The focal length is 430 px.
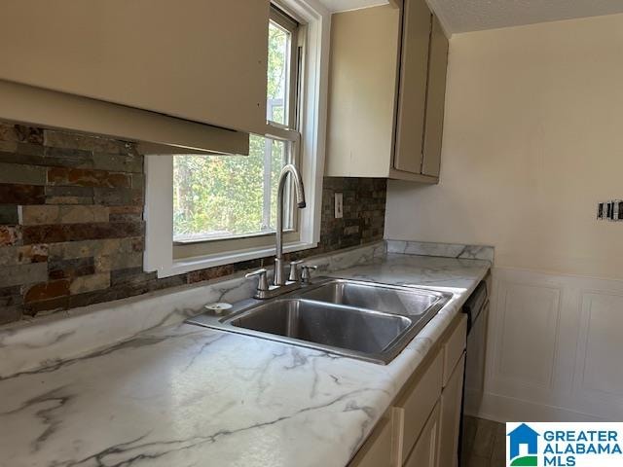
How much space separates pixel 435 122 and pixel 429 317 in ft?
4.87

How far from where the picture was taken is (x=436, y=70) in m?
2.31

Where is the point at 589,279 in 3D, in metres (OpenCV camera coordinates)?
(1.45, 0.24, 2.26)

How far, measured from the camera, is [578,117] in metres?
2.25

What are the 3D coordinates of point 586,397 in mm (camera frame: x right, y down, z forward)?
(1450, 865, 2277)

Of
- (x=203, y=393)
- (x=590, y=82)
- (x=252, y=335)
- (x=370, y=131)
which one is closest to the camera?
(x=203, y=393)

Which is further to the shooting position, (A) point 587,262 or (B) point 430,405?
(A) point 587,262

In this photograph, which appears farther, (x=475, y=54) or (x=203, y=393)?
(x=475, y=54)

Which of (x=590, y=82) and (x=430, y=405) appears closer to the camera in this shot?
(x=430, y=405)

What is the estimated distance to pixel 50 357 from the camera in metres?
0.84

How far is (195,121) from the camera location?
2.35 feet

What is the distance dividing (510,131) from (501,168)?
0.68ft

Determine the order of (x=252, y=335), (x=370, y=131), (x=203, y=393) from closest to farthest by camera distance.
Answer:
(x=203, y=393), (x=252, y=335), (x=370, y=131)

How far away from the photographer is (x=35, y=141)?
82 centimetres

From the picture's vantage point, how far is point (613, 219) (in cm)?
220

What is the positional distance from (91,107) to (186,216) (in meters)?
0.78

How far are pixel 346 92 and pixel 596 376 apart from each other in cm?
194

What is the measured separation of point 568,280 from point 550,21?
4.50 feet

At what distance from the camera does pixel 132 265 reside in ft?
3.44

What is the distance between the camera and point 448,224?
2.60 metres

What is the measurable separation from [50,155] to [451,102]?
2.23 meters

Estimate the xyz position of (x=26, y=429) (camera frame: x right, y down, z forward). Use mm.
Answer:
(-398, 274, 604)

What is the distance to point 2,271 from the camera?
0.78 metres
